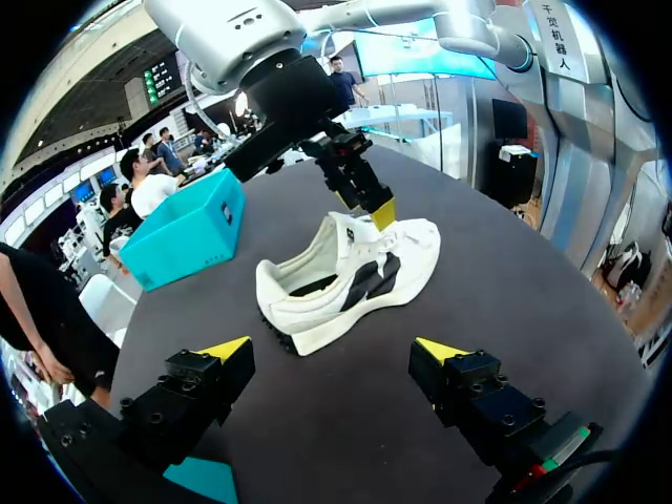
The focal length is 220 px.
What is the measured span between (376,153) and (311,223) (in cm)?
55.6

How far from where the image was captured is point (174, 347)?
11.71 inches

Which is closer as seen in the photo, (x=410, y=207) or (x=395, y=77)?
(x=410, y=207)

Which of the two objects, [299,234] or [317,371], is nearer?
[317,371]

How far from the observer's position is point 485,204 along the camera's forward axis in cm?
44.1

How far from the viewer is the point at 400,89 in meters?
3.164

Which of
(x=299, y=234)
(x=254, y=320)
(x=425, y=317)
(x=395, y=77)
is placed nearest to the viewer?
(x=425, y=317)

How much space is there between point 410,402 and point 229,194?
0.621 m

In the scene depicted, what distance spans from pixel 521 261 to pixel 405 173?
1.506 ft

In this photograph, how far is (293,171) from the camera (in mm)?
884

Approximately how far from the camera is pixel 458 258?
0.335 meters

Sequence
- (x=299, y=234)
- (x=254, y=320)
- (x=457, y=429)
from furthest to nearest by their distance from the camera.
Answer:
(x=299, y=234) → (x=254, y=320) → (x=457, y=429)

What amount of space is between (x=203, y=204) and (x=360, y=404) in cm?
79.5

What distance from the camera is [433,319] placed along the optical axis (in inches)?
10.43

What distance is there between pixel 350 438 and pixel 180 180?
239.1cm

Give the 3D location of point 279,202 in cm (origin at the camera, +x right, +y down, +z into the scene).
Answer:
(-16.5, -16.8, 65.1)

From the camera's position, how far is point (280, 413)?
0.676 feet

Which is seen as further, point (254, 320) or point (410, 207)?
point (410, 207)

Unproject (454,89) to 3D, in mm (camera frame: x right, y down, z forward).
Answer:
(1428, -1990, 1786)

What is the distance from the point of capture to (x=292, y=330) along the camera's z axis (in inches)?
9.43

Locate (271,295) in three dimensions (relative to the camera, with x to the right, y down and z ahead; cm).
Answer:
(-6.6, 4.1, 22.7)

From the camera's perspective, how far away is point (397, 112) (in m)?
1.516

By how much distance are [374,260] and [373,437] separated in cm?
20.0
